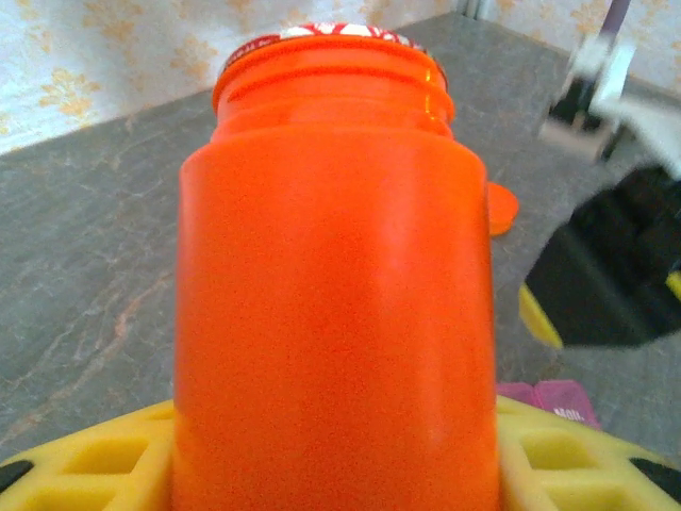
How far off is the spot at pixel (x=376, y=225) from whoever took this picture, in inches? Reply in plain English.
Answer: The distance from the camera to the spot at pixel (x=376, y=225) is 2.1 in.
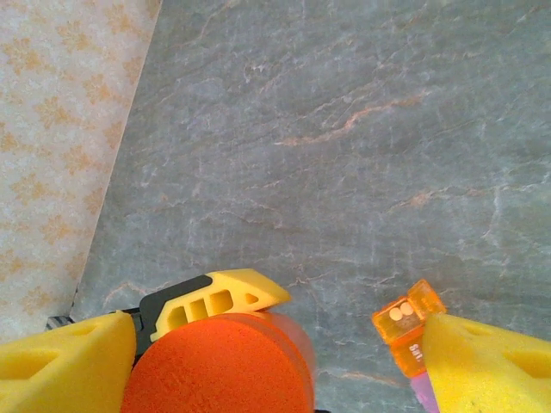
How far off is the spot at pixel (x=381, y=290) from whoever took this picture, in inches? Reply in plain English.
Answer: The distance from the camera to the spot at pixel (x=381, y=290) is 12.6 in.
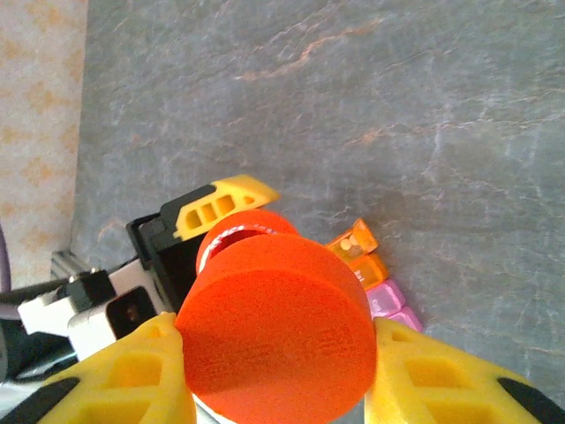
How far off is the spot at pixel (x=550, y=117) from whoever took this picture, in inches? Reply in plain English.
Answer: The distance from the camera to the spot at pixel (x=550, y=117) is 9.9 in.
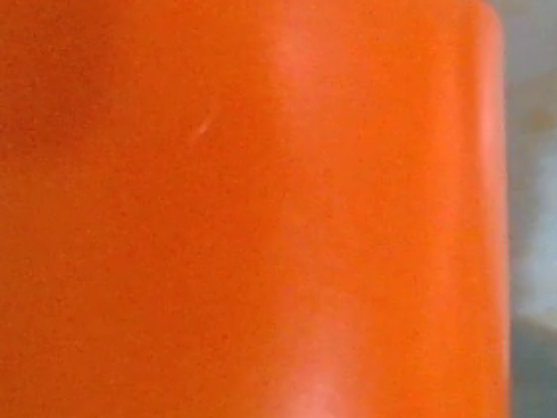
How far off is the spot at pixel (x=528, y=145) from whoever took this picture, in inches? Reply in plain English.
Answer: The distance from the camera to the spot at pixel (x=528, y=145) is 25.2 in.
